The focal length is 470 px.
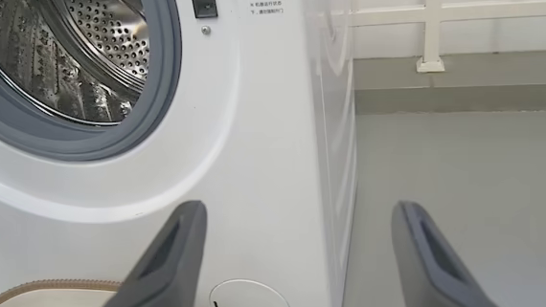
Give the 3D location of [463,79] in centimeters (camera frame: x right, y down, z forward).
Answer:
(43.4, -16.9, 106.6)

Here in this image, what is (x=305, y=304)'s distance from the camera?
553mm

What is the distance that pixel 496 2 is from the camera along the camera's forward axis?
3.367 ft

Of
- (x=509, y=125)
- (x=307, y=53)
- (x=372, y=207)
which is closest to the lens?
(x=307, y=53)

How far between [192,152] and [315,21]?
187 millimetres

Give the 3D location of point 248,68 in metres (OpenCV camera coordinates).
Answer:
(-0.022, -0.075, 0.414)

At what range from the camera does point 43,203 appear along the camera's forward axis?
22.86 inches

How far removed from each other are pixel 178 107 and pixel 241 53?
100 mm

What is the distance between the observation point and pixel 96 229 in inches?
22.39

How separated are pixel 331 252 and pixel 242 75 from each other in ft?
0.741

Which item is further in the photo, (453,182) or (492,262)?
(453,182)

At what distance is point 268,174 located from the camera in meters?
0.467

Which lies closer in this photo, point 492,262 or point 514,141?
point 492,262

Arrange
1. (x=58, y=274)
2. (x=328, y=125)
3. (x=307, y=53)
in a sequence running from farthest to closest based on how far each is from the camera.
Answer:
(x=58, y=274), (x=328, y=125), (x=307, y=53)

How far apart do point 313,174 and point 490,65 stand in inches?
33.31

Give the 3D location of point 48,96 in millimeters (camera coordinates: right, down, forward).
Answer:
(-284, -73, 596)

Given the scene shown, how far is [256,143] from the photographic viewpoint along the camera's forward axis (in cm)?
45.1

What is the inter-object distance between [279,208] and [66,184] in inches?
10.37

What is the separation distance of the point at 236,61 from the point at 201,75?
0.135 ft

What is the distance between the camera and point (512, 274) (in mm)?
664

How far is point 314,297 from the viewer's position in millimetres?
542

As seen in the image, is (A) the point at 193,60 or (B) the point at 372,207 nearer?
(A) the point at 193,60

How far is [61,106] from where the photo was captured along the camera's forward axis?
0.596m
